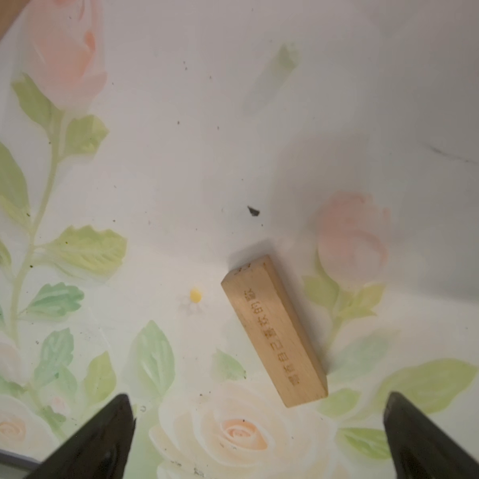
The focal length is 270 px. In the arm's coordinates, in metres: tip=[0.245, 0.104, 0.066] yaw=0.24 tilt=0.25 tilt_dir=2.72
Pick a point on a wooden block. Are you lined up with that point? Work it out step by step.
Wooden block: at (252, 285)
Where the gripper would land: (277, 324)
Offset right in the image ≈ -0.014 m
Offset up in the image ≈ 0.020 m
Image right, in the arm's axes = (cos(yaw), sin(yaw)) = (cos(0.24), sin(0.24)) = (0.971, 0.238)
Image up, in the arm's axes = (-sin(yaw), cos(yaw)) = (-0.238, 0.971)
Move = offset right · image right + offset up · image up = -0.014 · (0.971, 0.238) + 0.020 · (-0.238, 0.971) = (-0.018, 0.016) m
Target = tip + move = (0.245, 0.104) + (-0.018, 0.016) = (0.227, 0.120) m
Distance to move = √((-0.018)² + 0.016²) = 0.024 m
Lined up (within 0.02 m)? 0.024 ≥ 0.02, so no
